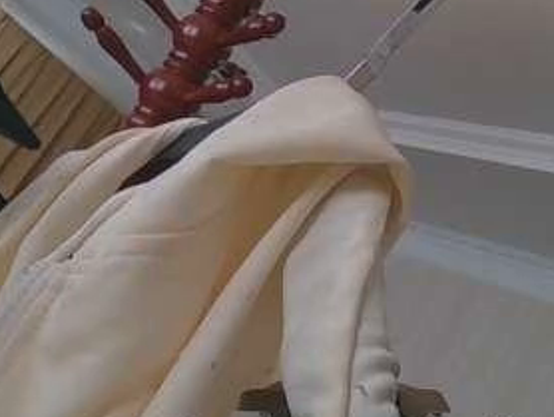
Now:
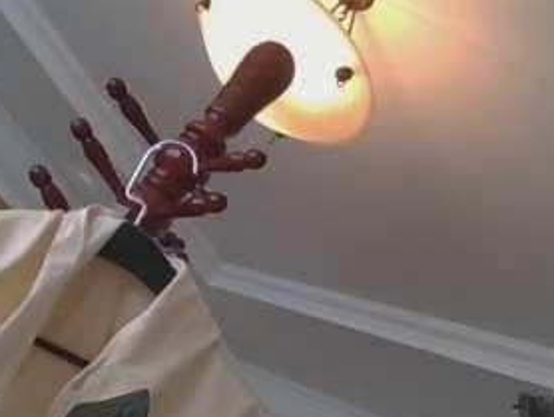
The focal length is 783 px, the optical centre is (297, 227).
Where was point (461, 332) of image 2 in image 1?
[536, 139]
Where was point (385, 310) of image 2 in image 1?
[456, 126]
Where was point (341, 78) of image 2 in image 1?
out of view
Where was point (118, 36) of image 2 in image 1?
out of view
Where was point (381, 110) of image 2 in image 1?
out of view
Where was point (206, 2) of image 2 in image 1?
out of view
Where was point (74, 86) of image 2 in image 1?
out of view
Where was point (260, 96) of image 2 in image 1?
out of view
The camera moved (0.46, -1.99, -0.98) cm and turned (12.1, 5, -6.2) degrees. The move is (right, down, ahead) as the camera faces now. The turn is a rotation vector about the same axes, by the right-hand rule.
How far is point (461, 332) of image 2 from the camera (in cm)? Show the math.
Match in image 1: (536, 139)
Lens distortion: small
Without the rotation = (536, 139) rotated by (-12.1, -5, 6.2) degrees = (462, 327)
Disparity in y = 327 - 332 = -5 px, too small to triangulate
Depth: about 340.6 cm
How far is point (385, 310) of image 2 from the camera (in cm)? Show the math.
Match in image 1: (456, 126)
Lens distortion: small
Without the rotation = (456, 126) rotated by (-12.1, -5, 6.2) degrees = (386, 306)
Disparity in y = 306 - 310 = -4 px, too small to triangulate
Depth: about 370.6 cm
